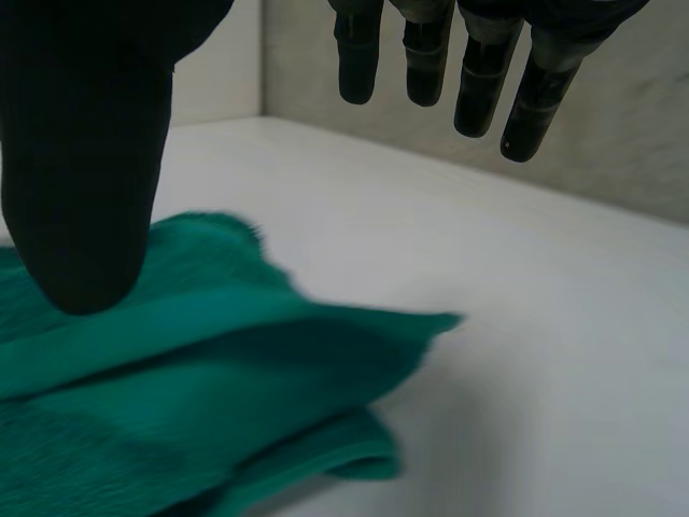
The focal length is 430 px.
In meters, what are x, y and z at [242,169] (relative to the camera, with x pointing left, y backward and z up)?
(0.130, -0.562, 0.113)

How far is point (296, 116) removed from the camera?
2.847 feet

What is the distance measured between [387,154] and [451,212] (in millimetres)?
247

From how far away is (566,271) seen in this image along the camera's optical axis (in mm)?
378

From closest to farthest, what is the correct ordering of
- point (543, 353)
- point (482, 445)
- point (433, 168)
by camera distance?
1. point (482, 445)
2. point (543, 353)
3. point (433, 168)

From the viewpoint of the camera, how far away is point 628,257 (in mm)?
419

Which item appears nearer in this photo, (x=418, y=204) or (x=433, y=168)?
(x=418, y=204)

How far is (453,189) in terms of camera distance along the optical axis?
568 millimetres

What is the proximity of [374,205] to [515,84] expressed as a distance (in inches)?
11.73

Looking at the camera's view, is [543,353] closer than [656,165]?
Yes

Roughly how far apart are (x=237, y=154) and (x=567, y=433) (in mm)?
543

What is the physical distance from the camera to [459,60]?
24.77 inches

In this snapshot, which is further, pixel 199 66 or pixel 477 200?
pixel 199 66

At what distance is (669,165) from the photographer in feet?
1.698

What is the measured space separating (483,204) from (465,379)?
32.7cm

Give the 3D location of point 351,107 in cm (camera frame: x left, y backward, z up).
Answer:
(-2.0, -77.9, 27.1)

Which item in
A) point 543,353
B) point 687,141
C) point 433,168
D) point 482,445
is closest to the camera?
point 482,445

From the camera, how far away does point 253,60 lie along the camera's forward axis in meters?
0.848

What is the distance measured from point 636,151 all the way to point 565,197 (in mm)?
97

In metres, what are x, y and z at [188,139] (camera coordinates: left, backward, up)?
(0.243, -0.678, 0.185)

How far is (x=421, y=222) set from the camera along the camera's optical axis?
452 millimetres

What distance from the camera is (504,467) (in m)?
0.194

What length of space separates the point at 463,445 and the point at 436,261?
19.4 centimetres
